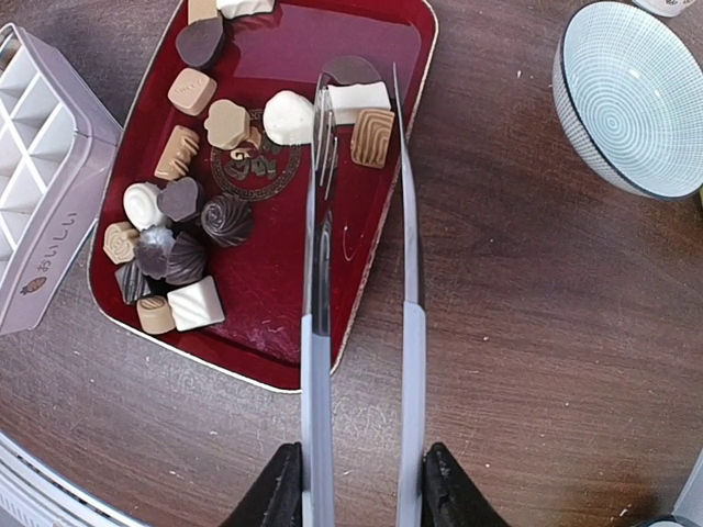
If the camera swivels sideways, in which direction, left or right, does the pale divided plastic box near (59,136) get centred before it is lost? Answer: left
Suppose the picture is shown in a mirror. Does the pale divided plastic box near (59,136) then appear on the left? Answer: no
